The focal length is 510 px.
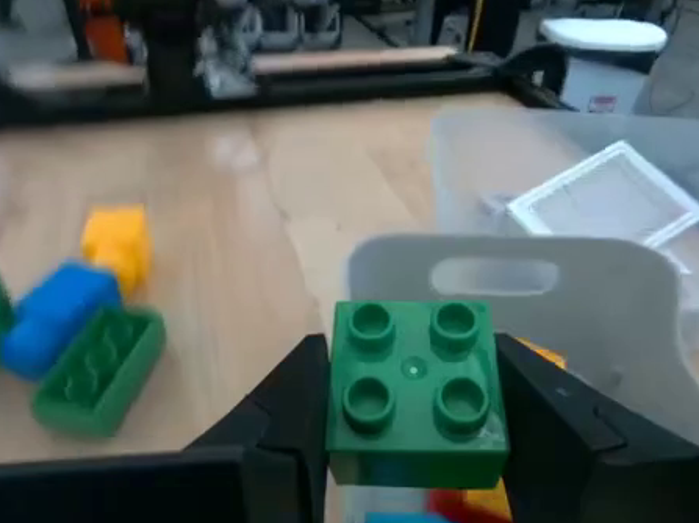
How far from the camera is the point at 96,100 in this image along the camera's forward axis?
47.6cm

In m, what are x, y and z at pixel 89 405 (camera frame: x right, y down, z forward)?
(-0.112, 0.062, 0.219)

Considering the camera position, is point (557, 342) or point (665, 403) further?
point (557, 342)

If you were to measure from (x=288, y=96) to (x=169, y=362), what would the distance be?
34.6 centimetres

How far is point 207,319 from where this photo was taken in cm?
28.5

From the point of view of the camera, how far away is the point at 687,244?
0.33 m

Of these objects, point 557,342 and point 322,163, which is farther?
point 322,163

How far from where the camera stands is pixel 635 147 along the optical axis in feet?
1.08

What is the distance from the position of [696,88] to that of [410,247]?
380.4cm

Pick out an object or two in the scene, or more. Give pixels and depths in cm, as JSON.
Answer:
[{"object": "green four-stud block", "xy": [415, 395], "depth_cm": 8.7}, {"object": "block bin", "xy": [513, 280], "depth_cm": 22.8}]

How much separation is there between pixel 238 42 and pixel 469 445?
1.731 feet

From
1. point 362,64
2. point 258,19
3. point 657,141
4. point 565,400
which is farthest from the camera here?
point 258,19

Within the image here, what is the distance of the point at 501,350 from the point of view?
0.314 ft

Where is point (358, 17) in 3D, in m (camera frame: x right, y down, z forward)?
(0.067, -1.684, 3.522)

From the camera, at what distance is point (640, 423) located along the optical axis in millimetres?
66

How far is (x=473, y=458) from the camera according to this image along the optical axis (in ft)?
0.27

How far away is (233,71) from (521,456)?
51.2 cm

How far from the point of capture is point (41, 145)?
44.8 centimetres
